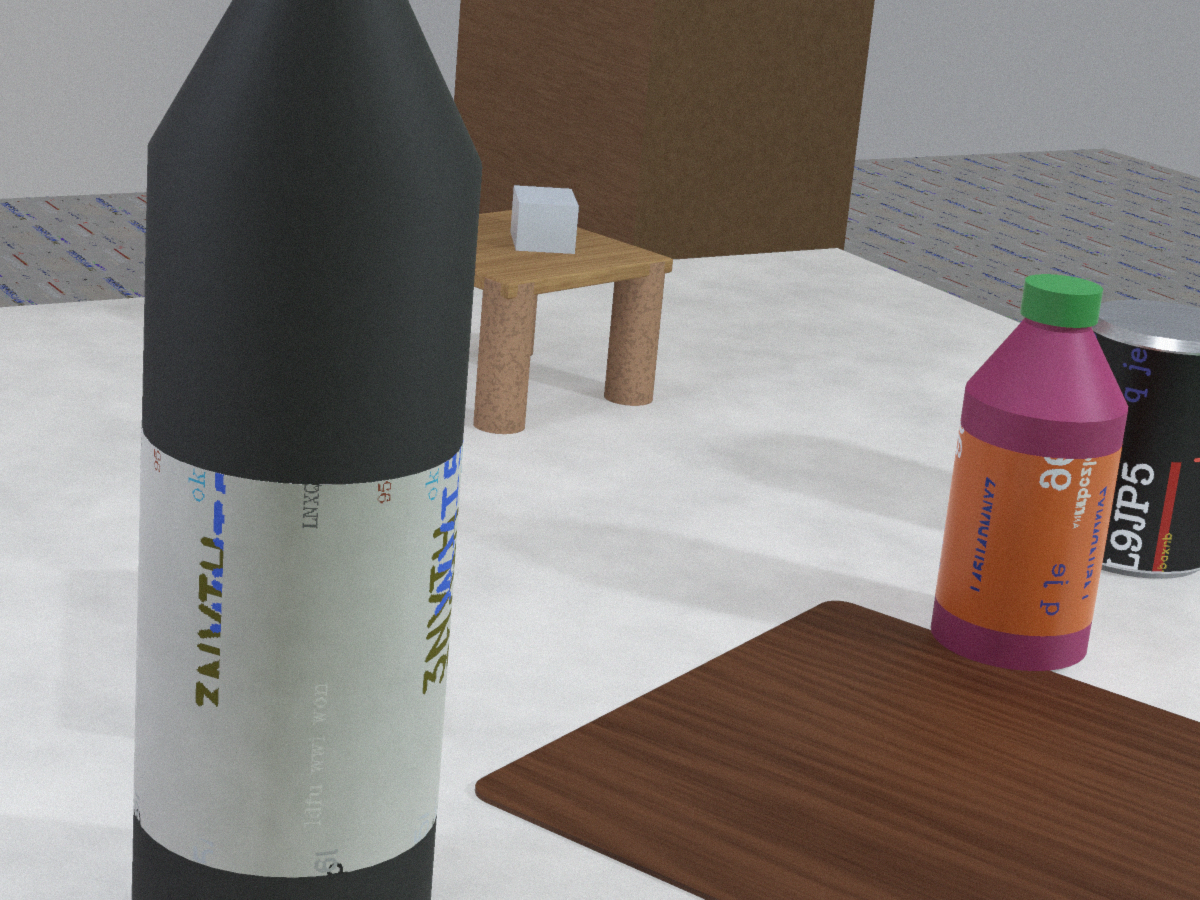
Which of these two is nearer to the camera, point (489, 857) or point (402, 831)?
point (402, 831)

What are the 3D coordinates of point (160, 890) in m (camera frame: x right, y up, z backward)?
(-0.124, -0.124, -0.640)

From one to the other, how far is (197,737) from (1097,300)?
0.416m

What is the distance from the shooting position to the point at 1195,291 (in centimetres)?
531.4

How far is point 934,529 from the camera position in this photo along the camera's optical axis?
1046 mm

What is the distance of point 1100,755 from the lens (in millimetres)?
830

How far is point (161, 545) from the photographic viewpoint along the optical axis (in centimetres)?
60.9

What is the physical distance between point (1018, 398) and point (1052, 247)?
4871 mm

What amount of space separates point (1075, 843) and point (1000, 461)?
0.170m

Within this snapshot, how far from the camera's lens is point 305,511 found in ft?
1.935

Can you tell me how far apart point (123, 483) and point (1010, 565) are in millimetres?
394

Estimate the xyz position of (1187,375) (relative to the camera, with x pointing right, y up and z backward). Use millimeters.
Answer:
(252, 32, -976)

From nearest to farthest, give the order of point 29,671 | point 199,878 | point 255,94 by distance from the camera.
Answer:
point 255,94
point 199,878
point 29,671

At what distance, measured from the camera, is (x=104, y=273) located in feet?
15.261

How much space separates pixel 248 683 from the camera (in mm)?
606

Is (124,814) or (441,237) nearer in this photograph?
(441,237)

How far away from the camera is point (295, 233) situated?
0.565 metres

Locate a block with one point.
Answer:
(544, 219)
